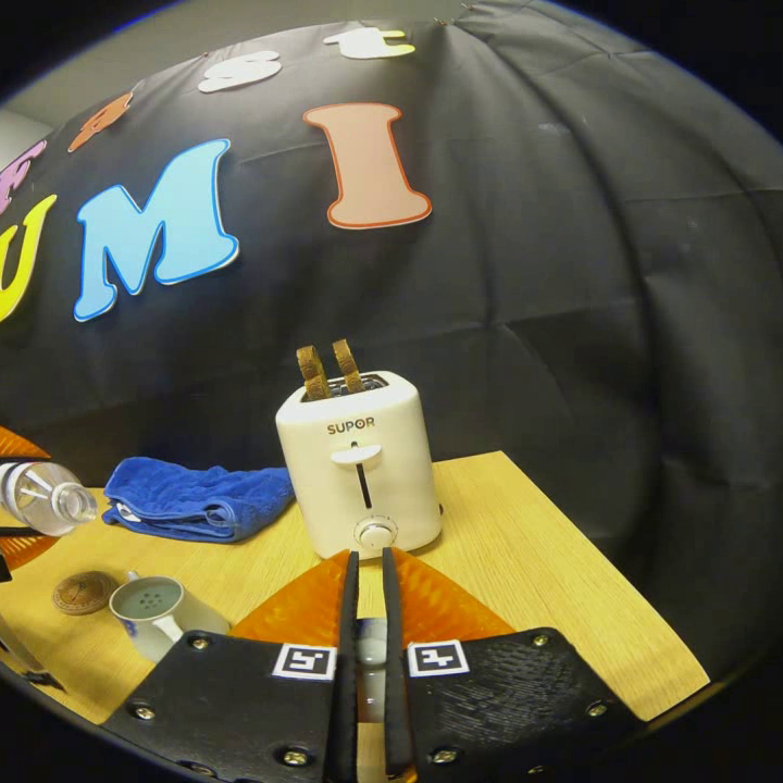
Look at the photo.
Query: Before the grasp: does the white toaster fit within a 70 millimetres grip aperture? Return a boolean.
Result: False
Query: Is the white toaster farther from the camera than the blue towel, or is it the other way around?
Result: blue towel
